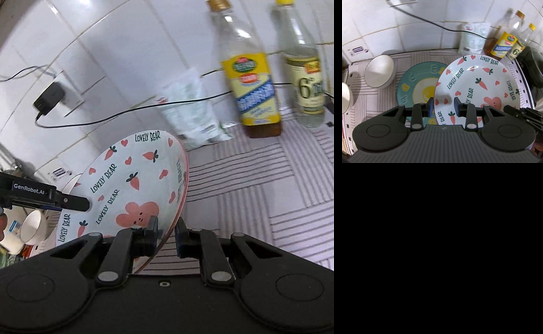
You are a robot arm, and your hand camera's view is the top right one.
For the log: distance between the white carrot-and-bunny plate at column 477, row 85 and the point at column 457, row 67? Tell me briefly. approx 2.4 in
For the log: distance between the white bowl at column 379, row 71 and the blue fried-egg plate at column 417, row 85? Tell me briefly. approx 6.5 in
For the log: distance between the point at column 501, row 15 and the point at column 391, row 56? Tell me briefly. approx 18.0 in
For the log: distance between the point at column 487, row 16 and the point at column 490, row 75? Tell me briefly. approx 8.8 in
